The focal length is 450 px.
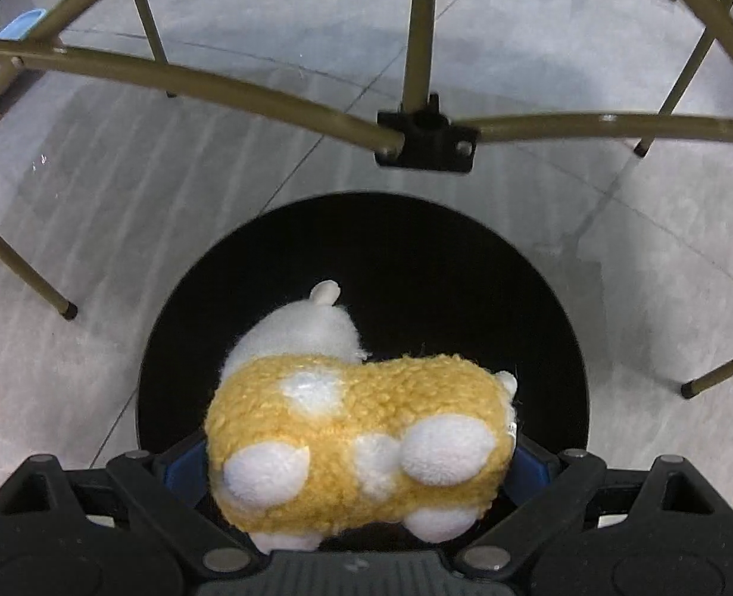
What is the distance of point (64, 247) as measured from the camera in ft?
1.763

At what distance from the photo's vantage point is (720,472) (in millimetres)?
423

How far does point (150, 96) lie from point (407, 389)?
0.789 m

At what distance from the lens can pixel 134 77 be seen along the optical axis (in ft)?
0.538

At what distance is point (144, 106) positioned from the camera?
0.661 m

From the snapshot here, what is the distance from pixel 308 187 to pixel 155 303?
24.9cm

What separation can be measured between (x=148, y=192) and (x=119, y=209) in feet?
0.162

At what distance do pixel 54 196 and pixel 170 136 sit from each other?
0.219 m

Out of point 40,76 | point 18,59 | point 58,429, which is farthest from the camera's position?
point 40,76

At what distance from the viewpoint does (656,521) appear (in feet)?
0.194

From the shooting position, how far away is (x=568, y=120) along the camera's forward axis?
186 millimetres

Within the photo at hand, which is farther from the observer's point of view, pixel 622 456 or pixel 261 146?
pixel 261 146

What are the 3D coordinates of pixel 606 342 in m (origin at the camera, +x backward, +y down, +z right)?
(-0.499, 0.052, 0.301)

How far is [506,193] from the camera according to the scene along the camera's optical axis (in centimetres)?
58.8

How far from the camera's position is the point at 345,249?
27.5 cm

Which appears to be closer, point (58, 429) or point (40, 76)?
point (58, 429)

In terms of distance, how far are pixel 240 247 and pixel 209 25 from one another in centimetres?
82.6

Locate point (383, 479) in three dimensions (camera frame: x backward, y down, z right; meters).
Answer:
(-0.105, 0.045, 0.004)

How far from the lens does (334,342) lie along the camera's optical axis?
0.163 m

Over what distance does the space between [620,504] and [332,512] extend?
7.1cm

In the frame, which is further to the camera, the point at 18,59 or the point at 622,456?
the point at 622,456

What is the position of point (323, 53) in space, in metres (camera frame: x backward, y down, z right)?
(-0.720, -0.446, -0.077)

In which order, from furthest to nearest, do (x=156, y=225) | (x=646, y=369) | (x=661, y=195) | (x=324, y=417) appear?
1. (x=661, y=195)
2. (x=156, y=225)
3. (x=646, y=369)
4. (x=324, y=417)
